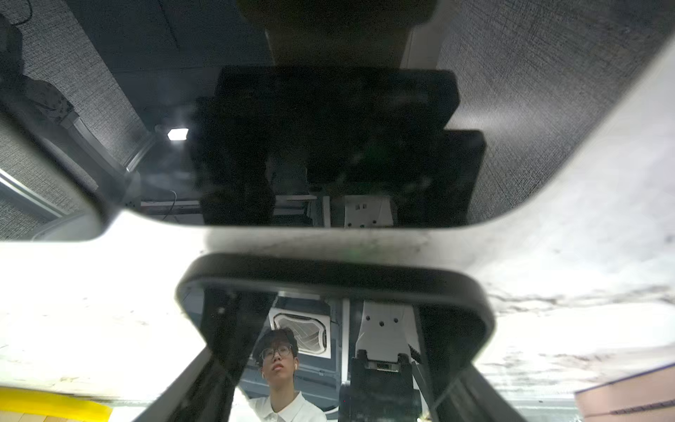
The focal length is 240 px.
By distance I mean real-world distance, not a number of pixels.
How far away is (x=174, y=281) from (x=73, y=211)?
0.127ft

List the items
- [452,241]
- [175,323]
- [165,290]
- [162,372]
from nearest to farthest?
1. [452,241]
2. [165,290]
3. [175,323]
4. [162,372]

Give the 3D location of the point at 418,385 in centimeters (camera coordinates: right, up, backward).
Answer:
(3.2, -6.1, -8.3)

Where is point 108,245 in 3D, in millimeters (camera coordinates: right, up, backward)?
(-57, -11, -61)

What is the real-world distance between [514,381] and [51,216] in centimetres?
25.3

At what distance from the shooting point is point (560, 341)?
0.353ft

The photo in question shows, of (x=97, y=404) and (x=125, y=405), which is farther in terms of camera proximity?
(x=125, y=405)

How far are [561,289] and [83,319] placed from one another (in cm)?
17.8

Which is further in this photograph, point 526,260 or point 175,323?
point 175,323

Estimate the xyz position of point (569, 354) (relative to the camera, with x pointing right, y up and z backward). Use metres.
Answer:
(0.124, -0.073, -0.121)

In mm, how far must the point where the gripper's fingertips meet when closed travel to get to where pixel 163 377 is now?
172

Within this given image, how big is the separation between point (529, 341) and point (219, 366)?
0.133m

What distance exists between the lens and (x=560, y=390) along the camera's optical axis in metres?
0.192

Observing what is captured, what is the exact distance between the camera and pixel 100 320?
0.099 m

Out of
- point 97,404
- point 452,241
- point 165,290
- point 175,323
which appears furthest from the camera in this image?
point 97,404

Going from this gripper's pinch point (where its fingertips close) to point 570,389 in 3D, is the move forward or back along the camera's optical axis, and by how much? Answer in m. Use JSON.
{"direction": "forward", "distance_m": 0.094}

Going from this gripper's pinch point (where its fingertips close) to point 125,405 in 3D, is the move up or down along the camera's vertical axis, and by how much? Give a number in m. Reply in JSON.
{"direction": "down", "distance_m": 0.195}

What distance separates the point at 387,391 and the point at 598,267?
8.0 centimetres

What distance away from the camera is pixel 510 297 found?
3.05 inches

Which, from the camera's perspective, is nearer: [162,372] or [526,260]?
[526,260]

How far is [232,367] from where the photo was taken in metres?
0.087

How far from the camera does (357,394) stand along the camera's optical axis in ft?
0.332

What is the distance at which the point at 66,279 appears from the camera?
0.245 feet

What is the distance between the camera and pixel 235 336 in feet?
0.243

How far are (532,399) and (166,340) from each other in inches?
12.59

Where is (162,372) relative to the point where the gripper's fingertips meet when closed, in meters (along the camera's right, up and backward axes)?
(-0.118, -0.065, -0.075)

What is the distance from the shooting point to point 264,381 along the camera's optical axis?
0.310ft
